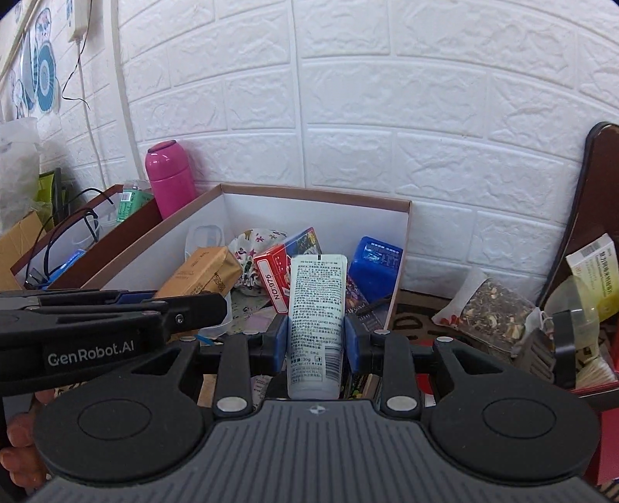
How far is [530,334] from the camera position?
203mm

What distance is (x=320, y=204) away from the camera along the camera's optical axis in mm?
346

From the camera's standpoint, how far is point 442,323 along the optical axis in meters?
0.279

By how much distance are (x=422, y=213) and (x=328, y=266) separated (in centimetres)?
21.4

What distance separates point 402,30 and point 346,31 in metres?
0.057

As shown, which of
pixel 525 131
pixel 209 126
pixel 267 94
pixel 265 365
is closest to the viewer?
pixel 265 365

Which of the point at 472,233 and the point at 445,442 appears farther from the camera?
the point at 472,233

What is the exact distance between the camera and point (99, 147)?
1.507 ft

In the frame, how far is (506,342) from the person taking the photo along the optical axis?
22.4 cm

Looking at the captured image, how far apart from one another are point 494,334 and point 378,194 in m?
0.196

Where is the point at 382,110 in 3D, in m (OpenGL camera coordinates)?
(0.066, 0.141, -0.265)

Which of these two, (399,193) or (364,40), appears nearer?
(364,40)

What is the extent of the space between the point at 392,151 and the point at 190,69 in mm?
283

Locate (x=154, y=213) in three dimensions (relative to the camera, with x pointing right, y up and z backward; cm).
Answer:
(-25.1, 5.8, -39.4)

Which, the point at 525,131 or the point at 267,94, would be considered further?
the point at 267,94

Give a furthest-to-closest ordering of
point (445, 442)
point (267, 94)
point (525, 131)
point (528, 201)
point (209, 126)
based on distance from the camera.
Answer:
point (209, 126), point (267, 94), point (528, 201), point (525, 131), point (445, 442)

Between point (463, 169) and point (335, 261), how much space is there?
0.697ft

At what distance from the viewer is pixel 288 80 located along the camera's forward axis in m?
0.279

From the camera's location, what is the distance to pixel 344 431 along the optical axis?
0.049m

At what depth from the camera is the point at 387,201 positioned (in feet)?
1.032

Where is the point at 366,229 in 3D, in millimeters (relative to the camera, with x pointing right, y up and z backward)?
(59, 25, -339)

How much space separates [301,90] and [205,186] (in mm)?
212

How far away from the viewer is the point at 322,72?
0.262 metres
